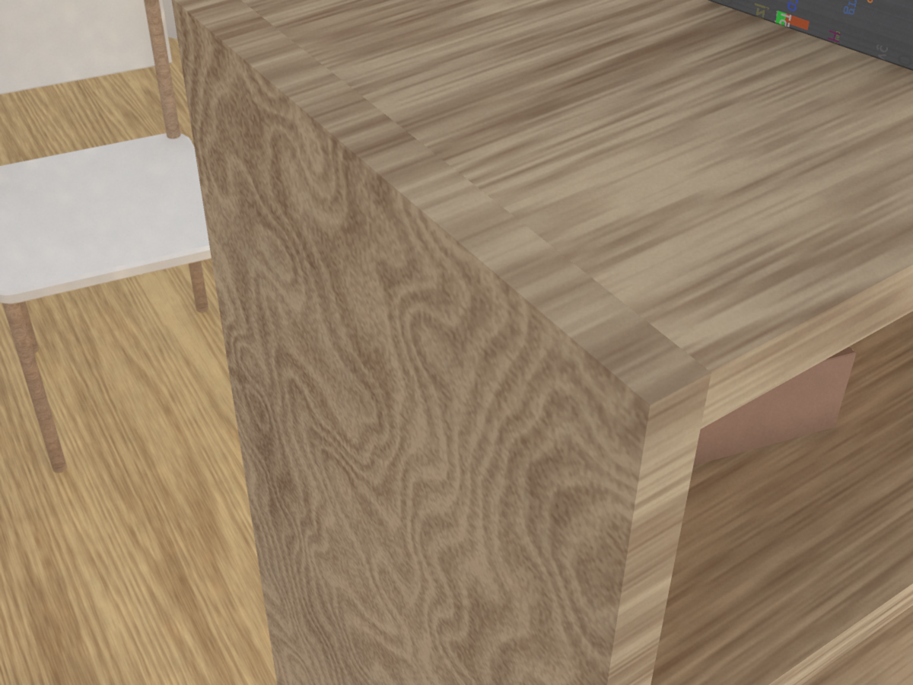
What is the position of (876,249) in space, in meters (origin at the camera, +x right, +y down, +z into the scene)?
(0.085, -0.019, 0.251)

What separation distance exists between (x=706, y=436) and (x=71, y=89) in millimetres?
3480

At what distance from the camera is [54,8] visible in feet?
7.459

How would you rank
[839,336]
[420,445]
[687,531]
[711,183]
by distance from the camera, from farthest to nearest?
[687,531] → [420,445] → [711,183] → [839,336]

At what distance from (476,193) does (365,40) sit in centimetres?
7.4

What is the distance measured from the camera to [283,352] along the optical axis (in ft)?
1.204

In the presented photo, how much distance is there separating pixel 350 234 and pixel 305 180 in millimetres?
21

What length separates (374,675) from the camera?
0.416 m

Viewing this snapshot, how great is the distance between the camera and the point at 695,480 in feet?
1.293

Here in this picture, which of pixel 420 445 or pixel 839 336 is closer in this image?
pixel 839 336

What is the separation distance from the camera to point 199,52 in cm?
33.0

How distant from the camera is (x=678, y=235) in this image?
25.4 cm

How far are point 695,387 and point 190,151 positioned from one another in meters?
2.370

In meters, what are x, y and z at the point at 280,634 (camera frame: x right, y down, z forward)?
(-0.072, 0.119, 0.504)

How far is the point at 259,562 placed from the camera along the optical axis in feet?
1.598

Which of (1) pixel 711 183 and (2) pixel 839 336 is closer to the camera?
(2) pixel 839 336

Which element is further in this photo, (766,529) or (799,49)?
(766,529)

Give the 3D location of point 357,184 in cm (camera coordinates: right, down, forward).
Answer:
(-2.2, -3.6, 28.0)

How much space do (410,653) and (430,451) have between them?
9.9 cm

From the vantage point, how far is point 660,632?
27.3 cm

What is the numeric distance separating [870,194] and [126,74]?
361.4 centimetres

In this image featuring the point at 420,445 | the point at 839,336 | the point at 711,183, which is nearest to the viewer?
the point at 839,336

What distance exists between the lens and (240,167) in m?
0.338
